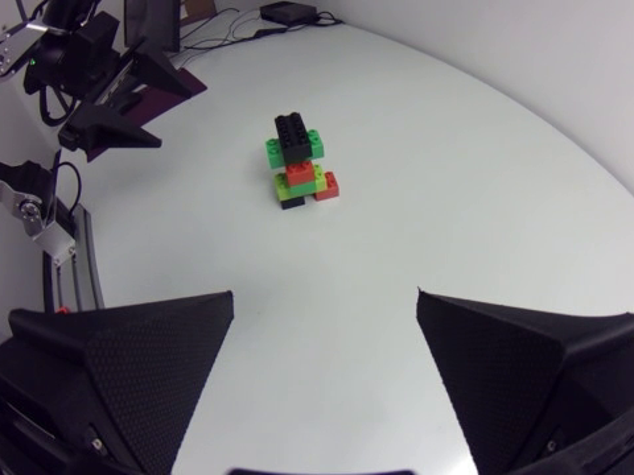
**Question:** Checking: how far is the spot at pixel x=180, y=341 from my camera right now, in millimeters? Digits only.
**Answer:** 77

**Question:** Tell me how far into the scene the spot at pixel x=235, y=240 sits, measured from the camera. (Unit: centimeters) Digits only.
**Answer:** 38.3

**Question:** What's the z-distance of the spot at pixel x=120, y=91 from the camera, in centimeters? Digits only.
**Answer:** 69.1

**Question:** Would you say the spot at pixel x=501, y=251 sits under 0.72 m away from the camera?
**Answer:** Yes

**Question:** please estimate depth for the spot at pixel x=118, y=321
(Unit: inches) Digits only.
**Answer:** 2.3

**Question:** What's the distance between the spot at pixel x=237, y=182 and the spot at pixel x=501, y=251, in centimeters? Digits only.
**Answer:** 38.8

